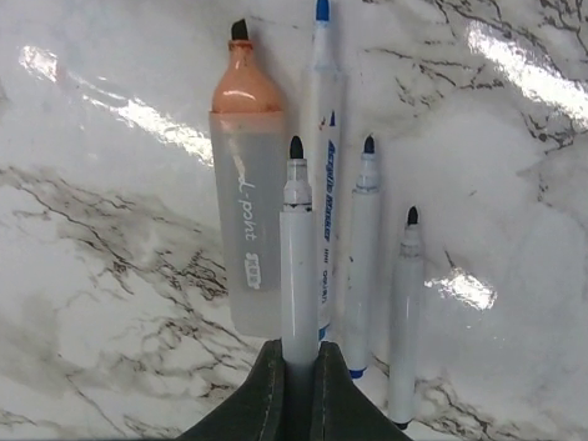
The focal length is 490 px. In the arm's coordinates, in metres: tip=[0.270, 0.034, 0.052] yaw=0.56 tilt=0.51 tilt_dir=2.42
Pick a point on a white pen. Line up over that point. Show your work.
White pen: pixel (407, 274)
Where the gripper would land: (322, 313)
Error right in the image: about 0.029 m
Error up in the image: about 0.014 m
Image right, in the arm's axes = (cos(yaw), sin(yaw)) = (cos(0.56), sin(0.56)) = (0.847, 0.531)
Image up, in the arm's axes = (-sin(yaw), cos(yaw)) = (-0.531, 0.847)
Move = error right * image right + error up * image up = 0.029 * (0.847, 0.531) + 0.014 * (-0.531, 0.847) = (0.017, 0.027) m
Target = tip + move = (0.270, 0.034) + (0.017, 0.027) = (0.287, 0.061) m
Distance to move = sqrt(0.017^2 + 0.027^2) = 0.032 m
Lined up before moving (within 0.02 m)? 0.032 >= 0.02, so no
